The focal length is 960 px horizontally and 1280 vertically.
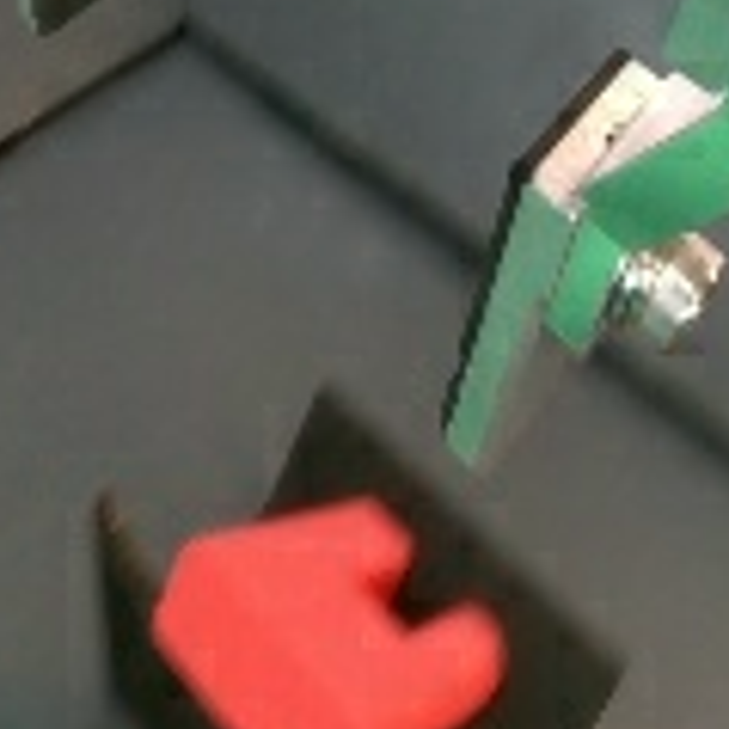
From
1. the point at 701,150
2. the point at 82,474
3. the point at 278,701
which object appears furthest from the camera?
the point at 82,474

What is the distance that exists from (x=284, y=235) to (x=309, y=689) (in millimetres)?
239

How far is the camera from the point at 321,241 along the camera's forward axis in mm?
445

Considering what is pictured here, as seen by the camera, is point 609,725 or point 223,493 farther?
point 223,493

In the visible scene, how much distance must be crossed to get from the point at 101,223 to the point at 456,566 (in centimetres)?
21.1

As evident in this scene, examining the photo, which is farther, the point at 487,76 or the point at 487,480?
the point at 487,76

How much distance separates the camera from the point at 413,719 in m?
0.250

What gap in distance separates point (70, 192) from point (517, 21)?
0.213 metres

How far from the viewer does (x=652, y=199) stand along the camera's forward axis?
0.352ft

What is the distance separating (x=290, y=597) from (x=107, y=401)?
0.514 feet

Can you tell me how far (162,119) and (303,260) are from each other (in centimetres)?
10.5

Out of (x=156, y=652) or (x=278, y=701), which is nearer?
(x=278, y=701)

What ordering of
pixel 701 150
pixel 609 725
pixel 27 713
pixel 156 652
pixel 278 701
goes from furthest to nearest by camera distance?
pixel 609 725, pixel 27 713, pixel 156 652, pixel 278 701, pixel 701 150

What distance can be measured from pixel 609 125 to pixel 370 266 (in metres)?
0.329

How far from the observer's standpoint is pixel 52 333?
390 mm

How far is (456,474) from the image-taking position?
1.248ft

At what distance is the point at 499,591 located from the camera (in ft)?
1.034

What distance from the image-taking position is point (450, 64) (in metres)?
0.455

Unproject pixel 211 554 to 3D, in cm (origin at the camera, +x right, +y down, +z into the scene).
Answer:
(-3.9, 3.6, 24.2)

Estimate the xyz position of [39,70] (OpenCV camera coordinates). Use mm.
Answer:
(-160, -110, 455)

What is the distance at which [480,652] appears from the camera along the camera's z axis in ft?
0.987

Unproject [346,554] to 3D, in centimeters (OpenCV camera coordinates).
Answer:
(-0.6, 4.3, 29.0)

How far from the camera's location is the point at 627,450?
0.401m
